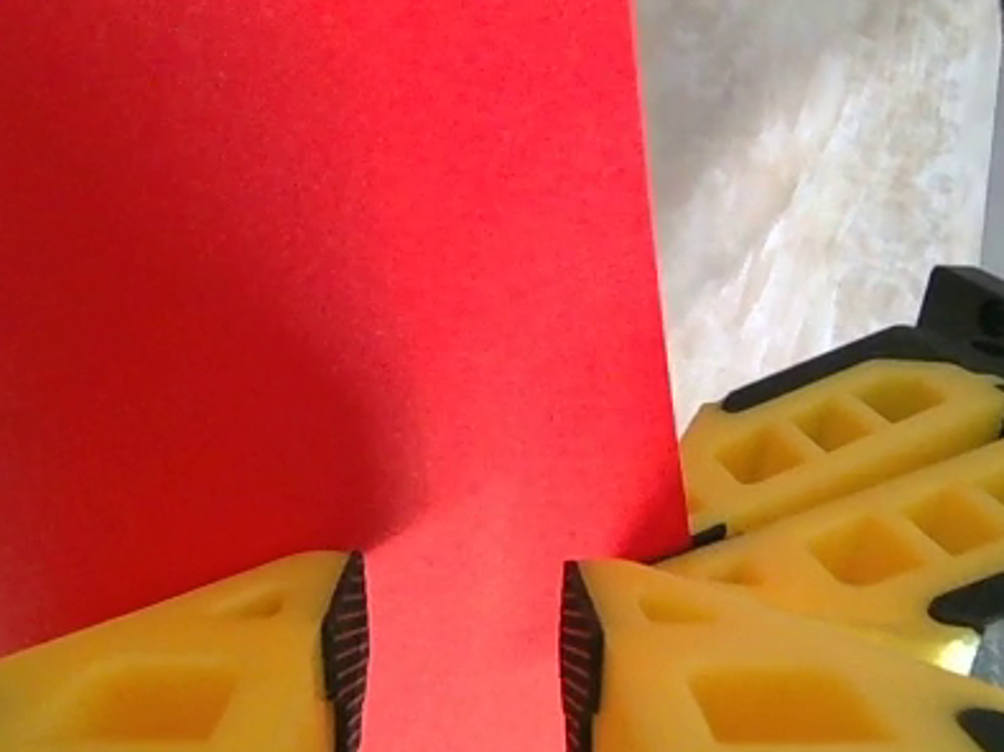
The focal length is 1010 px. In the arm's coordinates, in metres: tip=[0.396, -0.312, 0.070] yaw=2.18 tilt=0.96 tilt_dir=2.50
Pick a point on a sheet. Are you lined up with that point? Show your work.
Sheet: at (222, 128)
Spot straight below the gripper: (371, 565)
Gap right in the image ≈ -0.012 m
Gap up in the image ≈ 0.045 m
Image right, in the arm's axes = (cos(yaw), sin(yaw)) = (cos(2.18), sin(2.18)) = (-0.572, 0.820)
Image up, in the arm's axes = (-sin(yaw), cos(yaw)) = (-0.820, -0.572)
Move = gap right × image right + gap up × image up = -0.012 × (-0.572, 0.820) + 0.045 × (-0.820, -0.572) = (-0.030, -0.036) m
Target = tip + move = (0.396, -0.312) + (-0.030, -0.036) = (0.366, -0.348) m
Length of the move = √((-0.030)² + (-0.036)²) = 0.047 m
Lined up (within 0.02 m)? 0.047 ≥ 0.02, so no
